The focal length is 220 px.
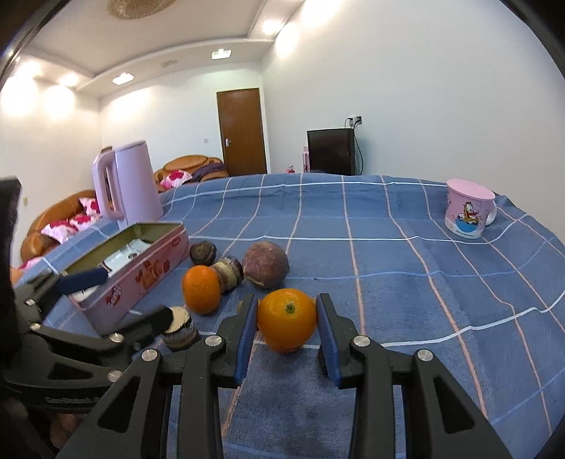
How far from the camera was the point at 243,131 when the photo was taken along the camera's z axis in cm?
394.0

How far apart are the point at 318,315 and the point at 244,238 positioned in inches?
10.01

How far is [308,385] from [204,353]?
3.77 inches

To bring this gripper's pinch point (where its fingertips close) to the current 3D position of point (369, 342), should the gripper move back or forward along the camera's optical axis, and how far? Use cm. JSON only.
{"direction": "back", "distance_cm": 5.8}

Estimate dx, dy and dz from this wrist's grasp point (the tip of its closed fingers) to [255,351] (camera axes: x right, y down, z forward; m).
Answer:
(-0.025, 0.050, 0.029)

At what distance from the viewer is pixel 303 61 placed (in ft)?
6.350

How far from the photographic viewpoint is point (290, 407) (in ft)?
0.368

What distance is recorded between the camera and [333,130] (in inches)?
63.31

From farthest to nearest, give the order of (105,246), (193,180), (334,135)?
(193,180) > (334,135) > (105,246)

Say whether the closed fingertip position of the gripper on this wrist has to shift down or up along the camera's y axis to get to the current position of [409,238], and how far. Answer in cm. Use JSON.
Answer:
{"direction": "up", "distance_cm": 4.3}

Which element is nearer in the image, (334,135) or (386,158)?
(386,158)

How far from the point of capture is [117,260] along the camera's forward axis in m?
0.301

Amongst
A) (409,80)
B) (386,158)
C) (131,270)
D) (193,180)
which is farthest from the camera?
(193,180)

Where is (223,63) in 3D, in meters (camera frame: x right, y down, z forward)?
(-1.248, -3.664, 3.160)

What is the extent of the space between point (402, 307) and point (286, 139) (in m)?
3.379

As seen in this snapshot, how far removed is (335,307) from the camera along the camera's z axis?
19.3 centimetres

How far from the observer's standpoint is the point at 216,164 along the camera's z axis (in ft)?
11.235

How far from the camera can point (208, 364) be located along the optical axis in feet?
0.203

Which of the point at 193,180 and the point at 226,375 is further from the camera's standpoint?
the point at 193,180

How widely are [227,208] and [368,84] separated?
1539mm

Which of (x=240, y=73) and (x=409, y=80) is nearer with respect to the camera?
(x=409, y=80)

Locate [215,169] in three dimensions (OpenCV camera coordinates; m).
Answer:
(-1.167, -1.242, 3.400)

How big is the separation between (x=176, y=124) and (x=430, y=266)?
4.578m

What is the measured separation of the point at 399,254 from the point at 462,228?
0.166 m

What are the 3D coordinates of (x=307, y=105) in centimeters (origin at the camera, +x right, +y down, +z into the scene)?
(26.4, -164.5, 220.4)

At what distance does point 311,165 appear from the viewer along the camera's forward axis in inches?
85.14

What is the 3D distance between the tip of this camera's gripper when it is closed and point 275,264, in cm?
8.5
